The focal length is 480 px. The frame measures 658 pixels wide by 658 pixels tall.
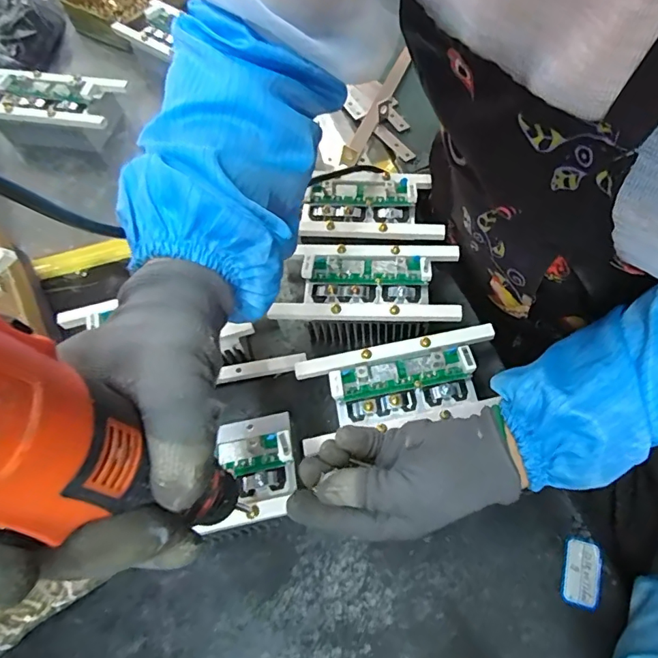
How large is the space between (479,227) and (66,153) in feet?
1.833

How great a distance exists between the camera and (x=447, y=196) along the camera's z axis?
45.5cm

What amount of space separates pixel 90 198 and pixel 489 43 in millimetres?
574

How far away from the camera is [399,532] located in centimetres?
33.6

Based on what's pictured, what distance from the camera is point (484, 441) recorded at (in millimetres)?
319

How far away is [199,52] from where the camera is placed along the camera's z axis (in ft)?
0.980

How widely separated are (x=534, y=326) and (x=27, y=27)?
2.765 ft

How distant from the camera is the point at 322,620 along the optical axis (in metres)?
0.389

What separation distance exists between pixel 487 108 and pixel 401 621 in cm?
37.2

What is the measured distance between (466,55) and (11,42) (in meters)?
0.787

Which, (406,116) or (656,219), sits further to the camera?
(406,116)

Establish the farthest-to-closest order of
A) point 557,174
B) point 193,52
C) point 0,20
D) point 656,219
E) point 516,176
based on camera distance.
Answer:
1. point 0,20
2. point 193,52
3. point 516,176
4. point 557,174
5. point 656,219

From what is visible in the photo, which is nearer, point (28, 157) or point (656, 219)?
point (656, 219)

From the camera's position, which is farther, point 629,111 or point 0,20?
point 0,20

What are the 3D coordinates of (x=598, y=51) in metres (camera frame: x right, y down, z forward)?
(0.100, -0.103, 0.158)

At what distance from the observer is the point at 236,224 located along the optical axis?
0.838 feet

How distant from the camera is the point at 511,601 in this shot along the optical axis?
0.373m

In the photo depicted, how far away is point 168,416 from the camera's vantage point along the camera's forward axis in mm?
180

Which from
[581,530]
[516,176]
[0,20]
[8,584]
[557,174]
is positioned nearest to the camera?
[8,584]

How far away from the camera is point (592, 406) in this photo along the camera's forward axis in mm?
275

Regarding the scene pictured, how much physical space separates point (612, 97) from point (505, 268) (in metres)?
0.238

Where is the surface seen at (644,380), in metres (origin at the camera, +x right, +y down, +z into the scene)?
(0.196, 0.031, 0.272)

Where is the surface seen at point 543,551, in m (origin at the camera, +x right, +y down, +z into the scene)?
(0.179, 0.182, 0.384)
